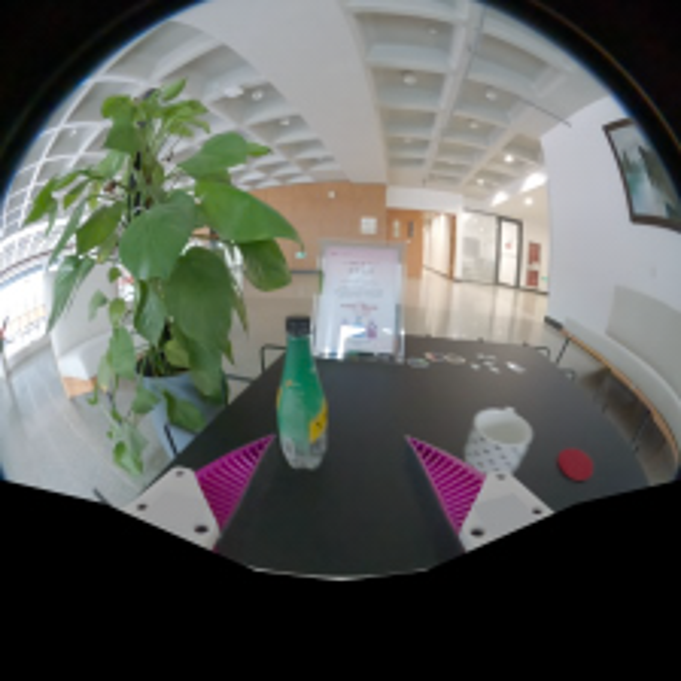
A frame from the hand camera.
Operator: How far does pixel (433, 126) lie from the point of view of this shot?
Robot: Around 311.6 cm
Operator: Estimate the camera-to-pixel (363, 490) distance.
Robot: Around 30.3 cm
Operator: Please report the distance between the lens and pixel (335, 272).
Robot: Around 73.6 cm
